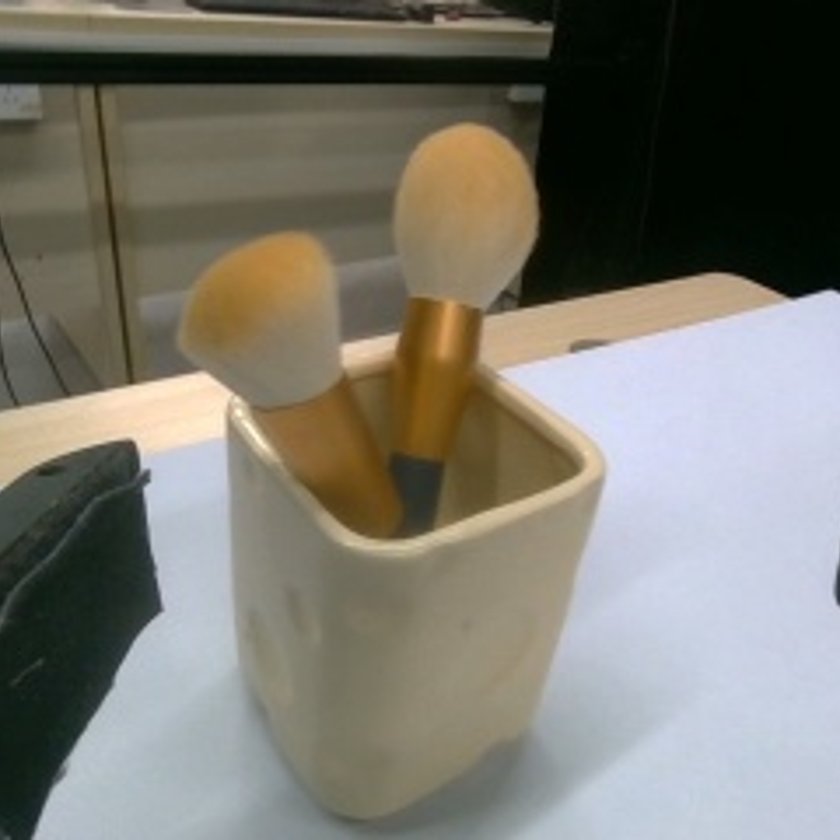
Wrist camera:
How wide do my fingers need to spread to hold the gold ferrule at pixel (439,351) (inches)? 0.9 inches.
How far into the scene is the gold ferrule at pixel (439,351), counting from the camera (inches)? 8.4 inches.
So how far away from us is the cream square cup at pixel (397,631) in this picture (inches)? 6.7 inches.
